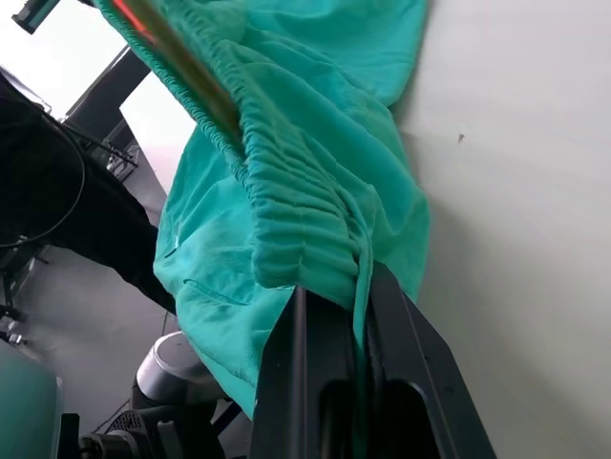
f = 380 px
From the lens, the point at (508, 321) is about 5.2 inches away.
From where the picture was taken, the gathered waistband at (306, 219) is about 2.9 inches away.
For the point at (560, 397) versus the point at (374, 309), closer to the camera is the point at (374, 309).
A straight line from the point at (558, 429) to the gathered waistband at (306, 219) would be 4.1 inches long.
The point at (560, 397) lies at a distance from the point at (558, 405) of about 0.1 inches.
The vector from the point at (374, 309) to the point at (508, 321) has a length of 3.6 inches.
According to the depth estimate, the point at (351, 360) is 2.4 inches from the camera.
